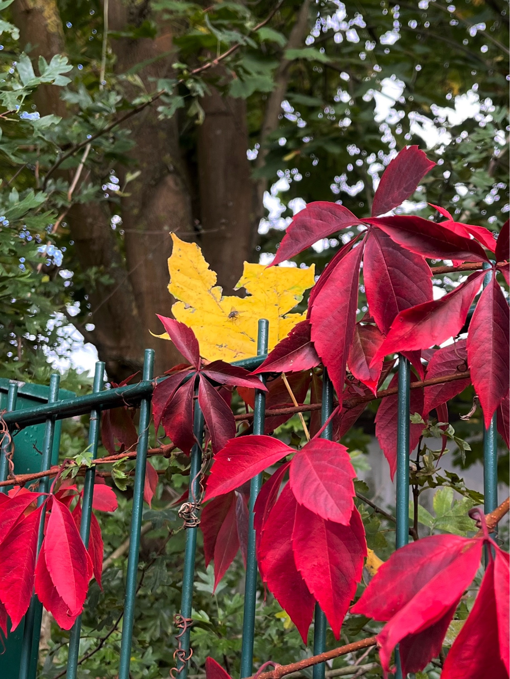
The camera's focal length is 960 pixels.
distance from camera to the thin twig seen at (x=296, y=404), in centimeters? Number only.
79.9
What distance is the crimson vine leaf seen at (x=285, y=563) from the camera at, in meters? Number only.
0.682
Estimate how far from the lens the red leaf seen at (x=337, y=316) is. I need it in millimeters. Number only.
690
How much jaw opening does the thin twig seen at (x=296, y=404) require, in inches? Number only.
0.1
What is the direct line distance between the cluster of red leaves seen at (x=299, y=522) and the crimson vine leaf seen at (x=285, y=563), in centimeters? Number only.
4.0
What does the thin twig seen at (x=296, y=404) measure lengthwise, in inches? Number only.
2.3
